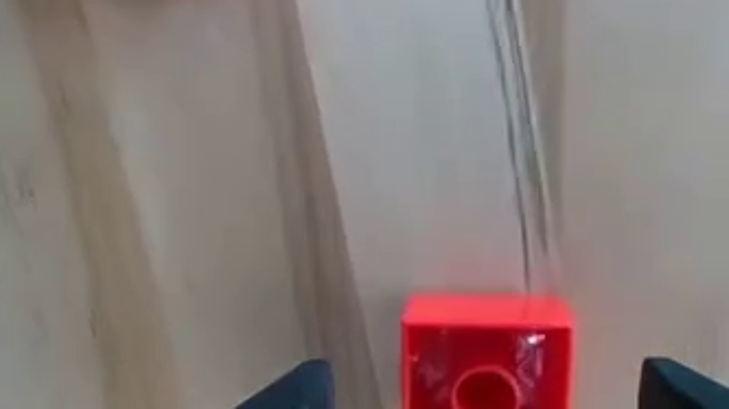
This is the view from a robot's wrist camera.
How far ahead of your fingertips is the square red block at x=482, y=390, counting only the way the gripper faces? [m] A rough figure will do. Answer in JSON.
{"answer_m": 0.02}
